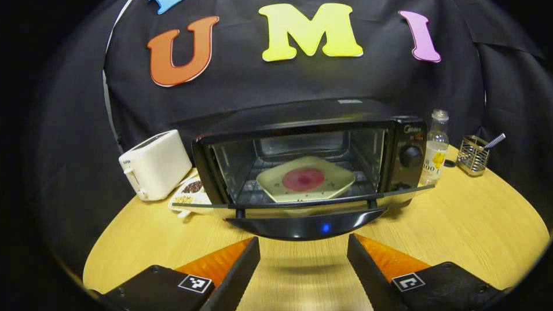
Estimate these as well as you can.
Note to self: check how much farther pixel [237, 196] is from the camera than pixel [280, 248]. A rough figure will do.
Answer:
7 centimeters
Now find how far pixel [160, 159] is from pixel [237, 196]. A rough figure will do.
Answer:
28 centimeters
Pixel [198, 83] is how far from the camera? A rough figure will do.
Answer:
53 centimeters
